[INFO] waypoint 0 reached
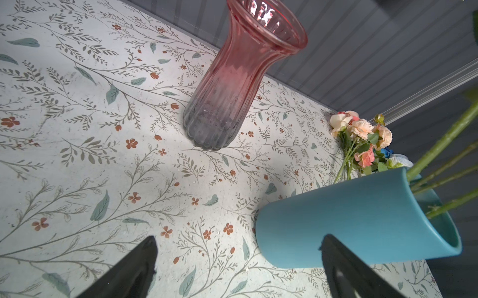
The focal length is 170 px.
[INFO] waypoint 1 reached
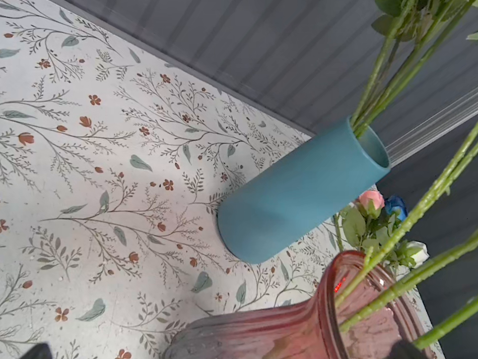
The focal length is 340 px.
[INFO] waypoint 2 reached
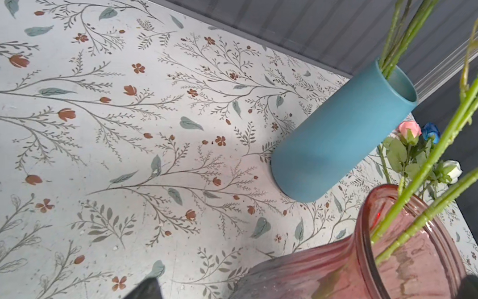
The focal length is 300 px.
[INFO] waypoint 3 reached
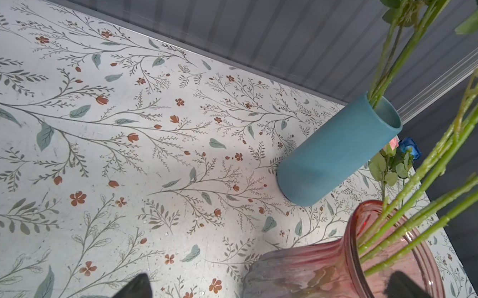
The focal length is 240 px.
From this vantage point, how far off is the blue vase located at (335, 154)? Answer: 0.340 meters
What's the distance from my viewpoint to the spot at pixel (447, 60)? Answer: 0.621 meters
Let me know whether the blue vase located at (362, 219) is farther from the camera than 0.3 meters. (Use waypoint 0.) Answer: No
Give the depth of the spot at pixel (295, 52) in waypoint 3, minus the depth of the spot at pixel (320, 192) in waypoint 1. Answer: 0.227 meters
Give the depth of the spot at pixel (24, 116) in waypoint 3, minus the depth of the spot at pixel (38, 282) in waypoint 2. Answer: 0.048 meters
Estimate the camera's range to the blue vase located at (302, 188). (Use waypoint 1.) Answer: 0.380 meters
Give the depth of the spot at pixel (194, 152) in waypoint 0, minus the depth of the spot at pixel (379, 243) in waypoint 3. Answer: 0.090 meters
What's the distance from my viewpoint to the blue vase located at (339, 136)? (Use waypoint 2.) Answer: 0.346 meters
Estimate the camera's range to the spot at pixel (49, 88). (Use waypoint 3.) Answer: 0.375 meters
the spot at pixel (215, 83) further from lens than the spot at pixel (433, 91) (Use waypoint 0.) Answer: No
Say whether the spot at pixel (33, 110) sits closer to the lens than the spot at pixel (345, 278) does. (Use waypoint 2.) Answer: No
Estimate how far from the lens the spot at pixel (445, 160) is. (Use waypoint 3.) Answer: 0.163 meters
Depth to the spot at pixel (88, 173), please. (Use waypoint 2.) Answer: 0.351 meters
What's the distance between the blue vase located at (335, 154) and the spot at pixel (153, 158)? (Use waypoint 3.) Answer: 0.271 meters
